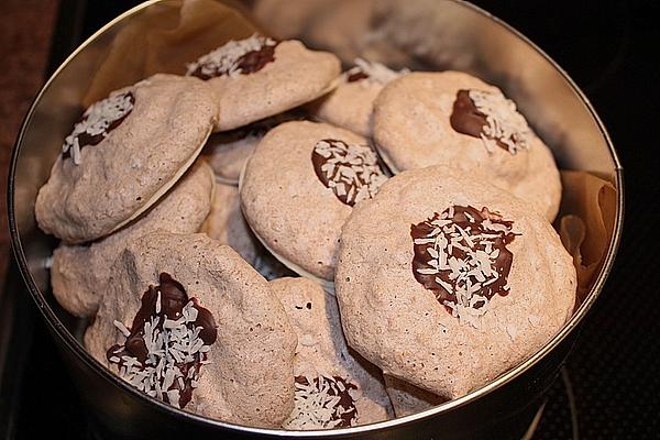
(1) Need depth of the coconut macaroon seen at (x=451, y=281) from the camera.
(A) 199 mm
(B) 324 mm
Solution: B
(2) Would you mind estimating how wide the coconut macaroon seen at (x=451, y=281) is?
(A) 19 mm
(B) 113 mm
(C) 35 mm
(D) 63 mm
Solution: D
